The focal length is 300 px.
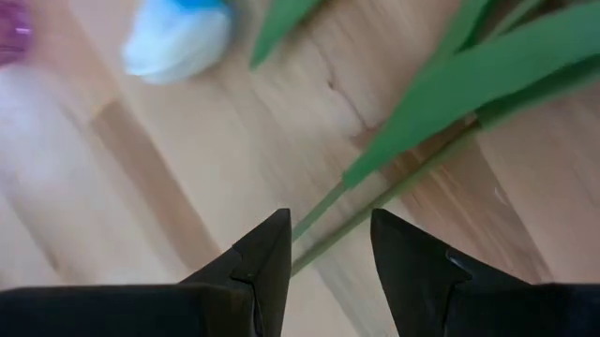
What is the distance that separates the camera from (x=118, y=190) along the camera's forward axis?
0.175 m

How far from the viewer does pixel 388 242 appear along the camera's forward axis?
0.088 metres

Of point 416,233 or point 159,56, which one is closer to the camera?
point 416,233

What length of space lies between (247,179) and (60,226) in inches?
5.70

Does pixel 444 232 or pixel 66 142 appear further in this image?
pixel 66 142

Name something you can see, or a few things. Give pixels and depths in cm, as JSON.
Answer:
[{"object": "green stem", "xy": [415, 175], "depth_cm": 12.4}]

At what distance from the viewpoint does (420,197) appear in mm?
126

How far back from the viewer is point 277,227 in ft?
0.291

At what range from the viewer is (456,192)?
12.2 cm

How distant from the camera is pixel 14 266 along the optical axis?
22.2cm

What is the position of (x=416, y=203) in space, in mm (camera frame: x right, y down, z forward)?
(48, 14, 127)

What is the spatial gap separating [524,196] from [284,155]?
9.8 centimetres

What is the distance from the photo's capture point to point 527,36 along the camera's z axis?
92 millimetres

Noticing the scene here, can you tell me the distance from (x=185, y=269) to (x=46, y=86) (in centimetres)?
13.3

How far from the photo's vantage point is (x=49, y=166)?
0.188 meters

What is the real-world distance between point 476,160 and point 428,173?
18mm

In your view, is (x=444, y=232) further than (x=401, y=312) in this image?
Yes

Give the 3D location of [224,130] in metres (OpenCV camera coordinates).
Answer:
(-0.038, -0.020, 0.146)
